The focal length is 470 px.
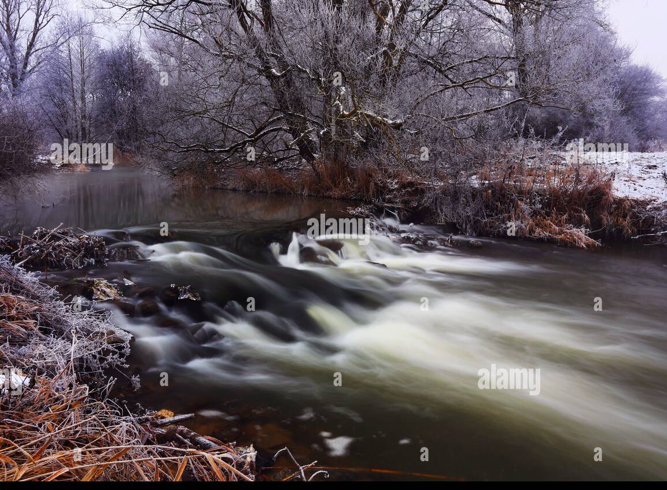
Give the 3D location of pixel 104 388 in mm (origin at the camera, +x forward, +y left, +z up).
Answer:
(3524, 1715, -1077)

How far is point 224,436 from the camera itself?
3.20 m

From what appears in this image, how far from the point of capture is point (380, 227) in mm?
10424

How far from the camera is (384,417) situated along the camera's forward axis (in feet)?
11.7

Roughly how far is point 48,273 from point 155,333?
2151 mm

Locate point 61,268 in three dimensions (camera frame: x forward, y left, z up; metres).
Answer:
(6.24, 3.60, -0.31)

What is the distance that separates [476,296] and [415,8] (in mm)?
9215

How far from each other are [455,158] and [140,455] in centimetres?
962

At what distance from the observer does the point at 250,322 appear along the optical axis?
557cm

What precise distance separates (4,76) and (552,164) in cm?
1820

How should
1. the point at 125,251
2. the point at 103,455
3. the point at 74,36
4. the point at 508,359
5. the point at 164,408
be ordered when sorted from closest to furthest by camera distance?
the point at 103,455 < the point at 164,408 < the point at 508,359 < the point at 125,251 < the point at 74,36

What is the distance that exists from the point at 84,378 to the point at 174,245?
4.35 metres

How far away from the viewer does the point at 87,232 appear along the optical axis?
7.78m

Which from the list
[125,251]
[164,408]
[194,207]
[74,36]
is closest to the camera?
[164,408]

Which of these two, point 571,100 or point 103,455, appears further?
point 571,100

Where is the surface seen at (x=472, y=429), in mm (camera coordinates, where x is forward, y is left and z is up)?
(3502, -1047, -1395)

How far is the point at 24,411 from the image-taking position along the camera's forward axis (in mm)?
2736

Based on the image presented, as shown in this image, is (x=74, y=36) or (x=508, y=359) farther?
(x=74, y=36)

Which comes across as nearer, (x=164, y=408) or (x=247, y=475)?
(x=247, y=475)

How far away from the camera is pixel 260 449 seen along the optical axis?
3043mm

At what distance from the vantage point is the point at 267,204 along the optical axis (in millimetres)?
13037

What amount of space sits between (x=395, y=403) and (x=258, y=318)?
2.36 metres

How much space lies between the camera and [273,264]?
7872 mm
